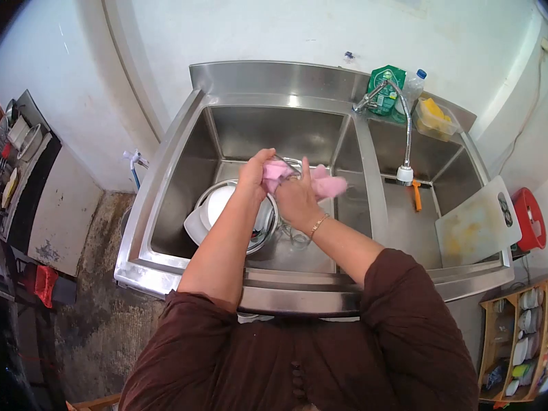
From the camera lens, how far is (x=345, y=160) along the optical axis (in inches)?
32.48

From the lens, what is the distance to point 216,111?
80.4 centimetres

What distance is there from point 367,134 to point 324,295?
21.96 inches

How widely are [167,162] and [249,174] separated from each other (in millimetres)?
273

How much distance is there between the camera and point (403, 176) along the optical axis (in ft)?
1.601

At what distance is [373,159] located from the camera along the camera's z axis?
0.522 m

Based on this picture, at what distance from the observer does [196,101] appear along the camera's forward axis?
634 millimetres

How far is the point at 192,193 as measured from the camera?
2.265ft

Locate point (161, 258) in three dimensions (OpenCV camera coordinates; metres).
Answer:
(-0.254, 0.121, 0.417)

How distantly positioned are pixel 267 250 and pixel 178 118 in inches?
21.37

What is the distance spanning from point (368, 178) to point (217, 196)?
0.425 meters

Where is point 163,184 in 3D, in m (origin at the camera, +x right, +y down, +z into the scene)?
(-0.282, -0.051, 0.485)

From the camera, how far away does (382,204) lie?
457 mm

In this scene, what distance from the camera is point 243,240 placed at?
0.361 meters

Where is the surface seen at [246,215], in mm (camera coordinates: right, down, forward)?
(-49, 18, 380)

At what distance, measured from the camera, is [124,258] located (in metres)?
0.377

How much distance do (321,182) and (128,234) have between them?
0.465 m
